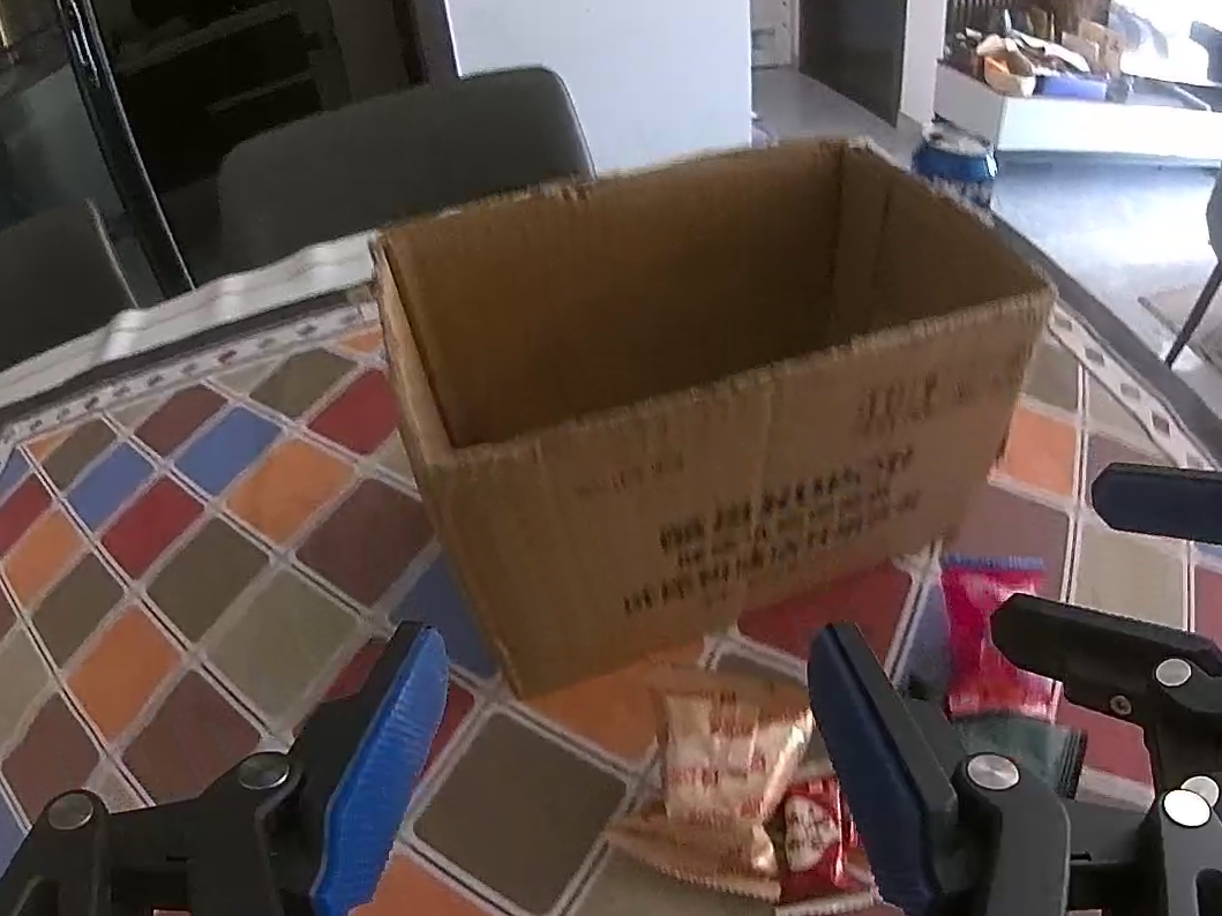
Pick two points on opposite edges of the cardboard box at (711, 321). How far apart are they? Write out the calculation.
Actual size ~ 19.5 cm
Opposite edges: (658, 169), (804, 589)
Size in the image = sqrt((804 - 658)**2 + (589 - 169)**2) = 445 px
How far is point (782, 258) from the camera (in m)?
0.352
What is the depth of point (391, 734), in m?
0.090
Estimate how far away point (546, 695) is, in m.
0.292
